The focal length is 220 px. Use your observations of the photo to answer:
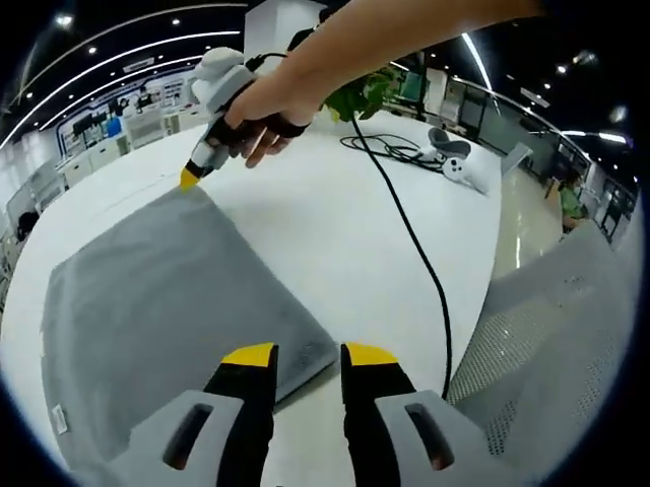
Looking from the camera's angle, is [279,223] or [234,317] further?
[279,223]

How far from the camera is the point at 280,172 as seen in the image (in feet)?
1.259

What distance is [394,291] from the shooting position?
0.203 m

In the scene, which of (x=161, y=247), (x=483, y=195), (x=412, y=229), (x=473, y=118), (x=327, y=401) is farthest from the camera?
(x=473, y=118)

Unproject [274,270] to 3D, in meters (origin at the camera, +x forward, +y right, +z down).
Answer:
(0.215, -0.045, 0.023)

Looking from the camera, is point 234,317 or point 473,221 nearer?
point 234,317

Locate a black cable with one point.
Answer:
(410,233)

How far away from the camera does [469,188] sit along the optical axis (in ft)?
1.394

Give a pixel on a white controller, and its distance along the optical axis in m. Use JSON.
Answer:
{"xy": [457, 162], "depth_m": 0.421}

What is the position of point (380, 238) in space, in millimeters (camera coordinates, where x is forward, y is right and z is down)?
(260, 76, -11)

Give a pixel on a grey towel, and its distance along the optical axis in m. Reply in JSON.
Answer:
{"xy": [174, 304], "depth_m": 0.172}

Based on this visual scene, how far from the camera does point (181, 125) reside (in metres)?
1.855

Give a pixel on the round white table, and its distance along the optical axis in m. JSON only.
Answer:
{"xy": [335, 223], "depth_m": 0.278}

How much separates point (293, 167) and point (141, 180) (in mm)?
396

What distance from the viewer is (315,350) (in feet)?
0.512

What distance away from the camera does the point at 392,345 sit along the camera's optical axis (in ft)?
0.529

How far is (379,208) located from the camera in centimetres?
31.2

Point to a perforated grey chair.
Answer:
(548, 325)

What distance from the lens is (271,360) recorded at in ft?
0.296

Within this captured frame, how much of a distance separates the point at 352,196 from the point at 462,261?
0.193 metres

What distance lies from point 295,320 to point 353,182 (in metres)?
0.278

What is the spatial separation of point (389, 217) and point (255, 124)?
22.1cm
